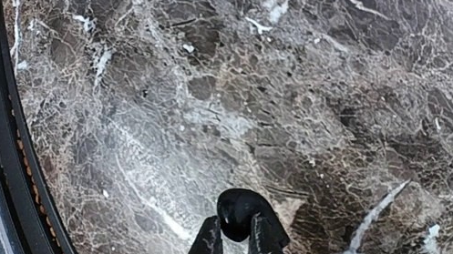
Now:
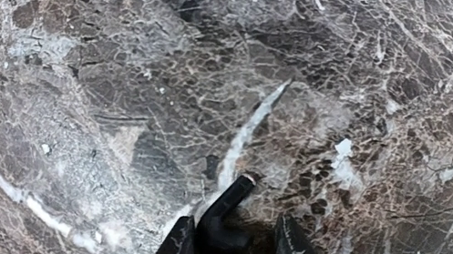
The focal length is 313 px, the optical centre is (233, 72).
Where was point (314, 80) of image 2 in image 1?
[424, 182]
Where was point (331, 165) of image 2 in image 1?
[423, 241]
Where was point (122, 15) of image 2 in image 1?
[294, 110]
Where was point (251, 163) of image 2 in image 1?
[374, 234]
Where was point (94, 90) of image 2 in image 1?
[267, 167]
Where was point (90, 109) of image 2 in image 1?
[263, 181]
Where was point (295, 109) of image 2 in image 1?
[409, 201]
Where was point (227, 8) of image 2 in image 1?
[374, 120]
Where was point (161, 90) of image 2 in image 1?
[321, 175]
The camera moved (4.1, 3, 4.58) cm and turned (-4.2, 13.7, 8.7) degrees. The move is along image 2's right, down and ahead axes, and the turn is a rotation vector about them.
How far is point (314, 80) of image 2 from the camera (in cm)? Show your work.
Match in image 1: (424, 182)
Lens distortion: too large to triangulate
Estimated depth ≈ 11.2 cm
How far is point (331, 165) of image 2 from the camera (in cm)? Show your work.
Match in image 1: (423, 241)
Lens distortion: too large to triangulate
Estimated depth ≈ 10.2 cm
